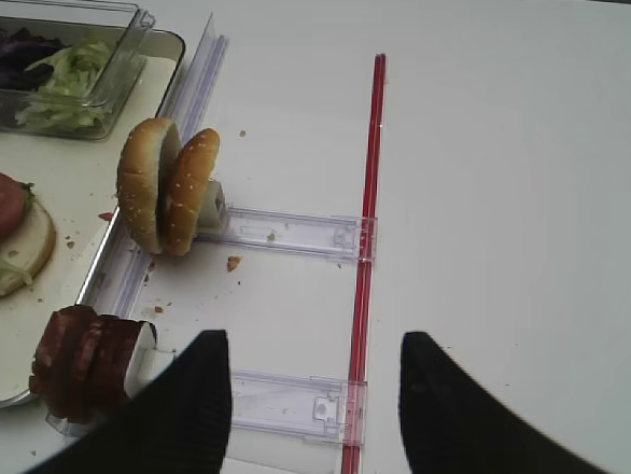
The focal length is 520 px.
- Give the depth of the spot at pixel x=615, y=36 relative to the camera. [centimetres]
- Approx. 54.3cm
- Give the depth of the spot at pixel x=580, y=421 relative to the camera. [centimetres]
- Approx. 32.3cm
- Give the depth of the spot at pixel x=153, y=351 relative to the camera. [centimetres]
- Approx. 31.3cm
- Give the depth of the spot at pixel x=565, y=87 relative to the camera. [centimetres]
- Approx. 49.7cm
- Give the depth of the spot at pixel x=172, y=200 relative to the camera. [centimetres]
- Approx. 33.0cm
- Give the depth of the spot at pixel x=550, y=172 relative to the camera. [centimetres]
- Approx. 43.6cm
